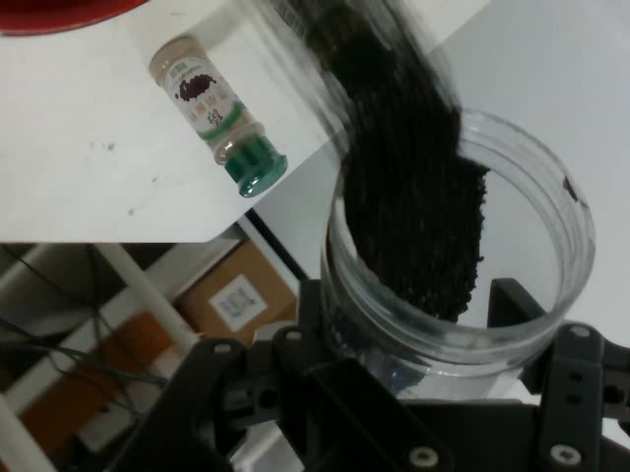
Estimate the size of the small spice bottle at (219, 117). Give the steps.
Real span ≈ 10.7 cm
Edge pixels: (165, 44), (270, 185)
Apparent span = √((270 − 165)² + (185 − 44)²) = 176 px
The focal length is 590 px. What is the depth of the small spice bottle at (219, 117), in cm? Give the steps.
Depth = focal length × real span / apparent span = 590 × 10.7 / 176 = 35.9 cm
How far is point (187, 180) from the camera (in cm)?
58.0
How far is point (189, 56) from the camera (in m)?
0.371
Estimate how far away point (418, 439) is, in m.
0.096
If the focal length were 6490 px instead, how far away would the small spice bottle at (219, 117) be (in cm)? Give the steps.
Depth = focal length × real span / apparent span = 6490 × 10.7 / 176 = 394.6 cm
